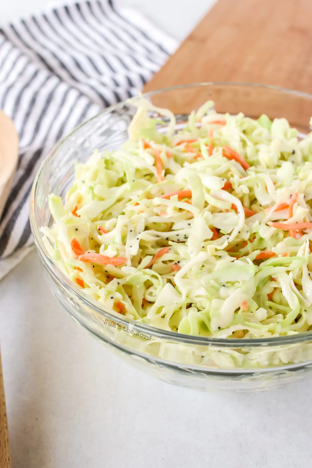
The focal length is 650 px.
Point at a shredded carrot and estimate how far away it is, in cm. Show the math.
Location: (102, 259)
Edge pixels: (78, 257), (125, 261)
Span in pixels = sqrt((125 - 78)^2 + (261 - 257)^2) = 47 px
True span: about 3.0 cm
Distance from the camera = focal length * true span / span in pixels = 650 * 3.0 / 47 = 41.5 cm
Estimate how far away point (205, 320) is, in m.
0.390
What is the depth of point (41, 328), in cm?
48.2
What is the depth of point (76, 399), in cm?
43.3
